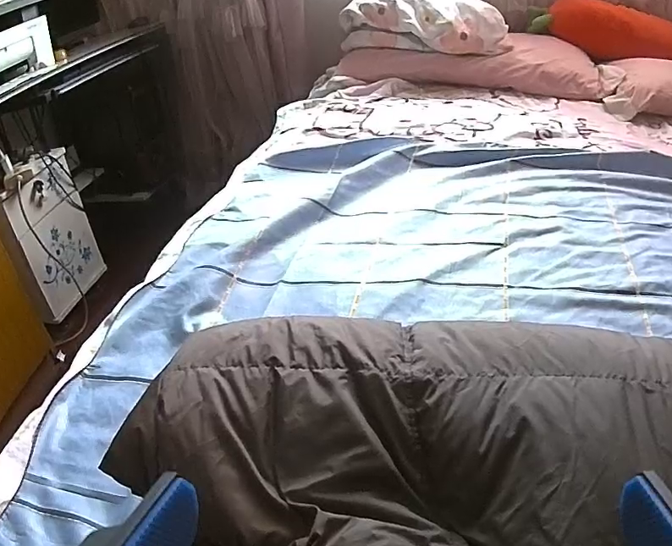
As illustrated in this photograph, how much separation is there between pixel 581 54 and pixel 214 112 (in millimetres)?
1096

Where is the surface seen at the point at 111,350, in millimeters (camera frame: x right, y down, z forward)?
(-235, 74, 500)

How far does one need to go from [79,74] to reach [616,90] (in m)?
1.31

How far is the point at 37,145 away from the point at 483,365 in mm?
1370

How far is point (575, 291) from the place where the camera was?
0.49 metres

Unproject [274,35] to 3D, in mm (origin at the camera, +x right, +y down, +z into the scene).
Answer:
(-198, -707, 1435)

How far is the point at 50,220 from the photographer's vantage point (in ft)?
3.95

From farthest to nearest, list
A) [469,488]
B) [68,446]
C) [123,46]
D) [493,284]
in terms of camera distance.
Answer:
[123,46], [493,284], [68,446], [469,488]

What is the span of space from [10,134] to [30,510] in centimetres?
123.5

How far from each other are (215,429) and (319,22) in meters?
1.45

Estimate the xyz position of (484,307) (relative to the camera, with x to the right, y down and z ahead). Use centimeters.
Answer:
(14.3, 3.2, 48.6)

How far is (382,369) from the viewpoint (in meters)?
0.28

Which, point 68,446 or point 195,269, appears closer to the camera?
point 68,446

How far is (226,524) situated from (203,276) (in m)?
0.36

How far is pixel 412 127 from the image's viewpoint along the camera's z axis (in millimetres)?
899

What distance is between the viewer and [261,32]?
1.39 m

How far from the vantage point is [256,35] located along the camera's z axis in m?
1.39

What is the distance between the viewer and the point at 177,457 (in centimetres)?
25.7

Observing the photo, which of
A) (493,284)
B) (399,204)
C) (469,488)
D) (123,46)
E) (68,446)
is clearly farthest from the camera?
(123,46)

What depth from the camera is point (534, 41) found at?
44.35 inches

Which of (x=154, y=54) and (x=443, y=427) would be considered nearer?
(x=443, y=427)

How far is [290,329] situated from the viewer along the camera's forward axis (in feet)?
1.04

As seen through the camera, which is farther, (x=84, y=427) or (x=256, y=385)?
(x=84, y=427)
